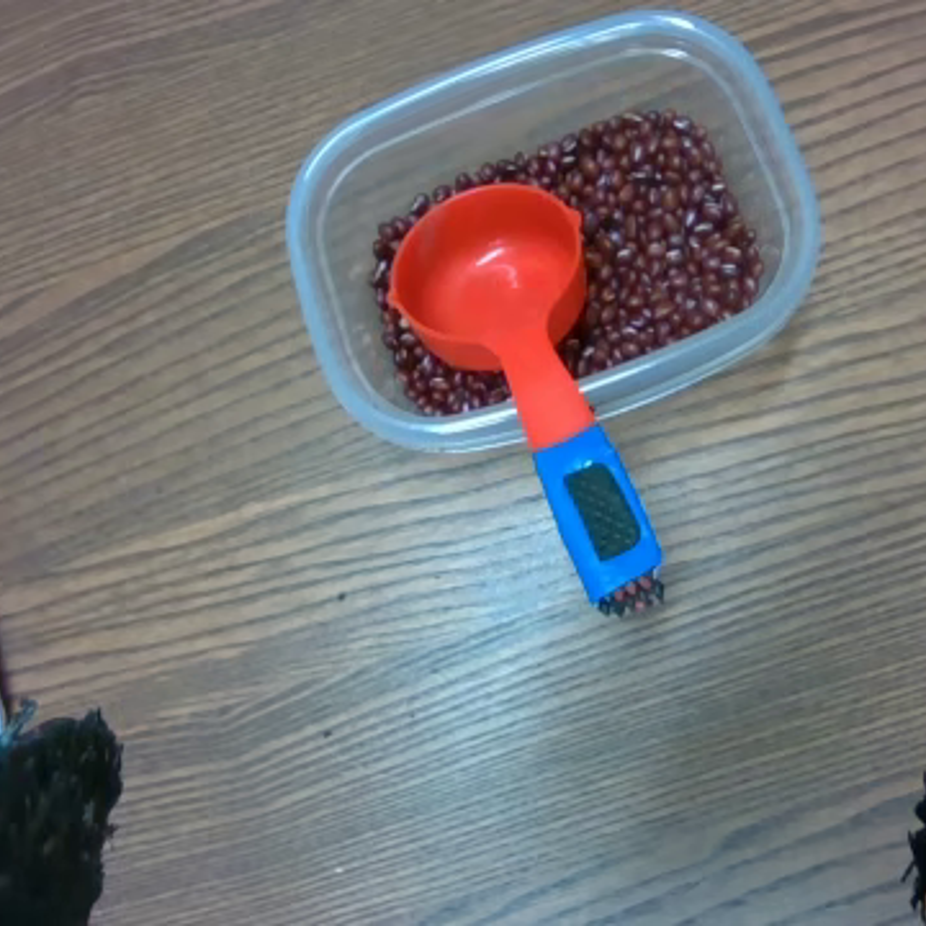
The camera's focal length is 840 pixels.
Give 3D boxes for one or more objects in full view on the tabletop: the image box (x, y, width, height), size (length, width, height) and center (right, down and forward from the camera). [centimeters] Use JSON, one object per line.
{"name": "clear plastic container", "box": [288, 13, 533, 437], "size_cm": [15.7, 12.1, 7.4], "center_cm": [3.2, -6.7, 29.0]}

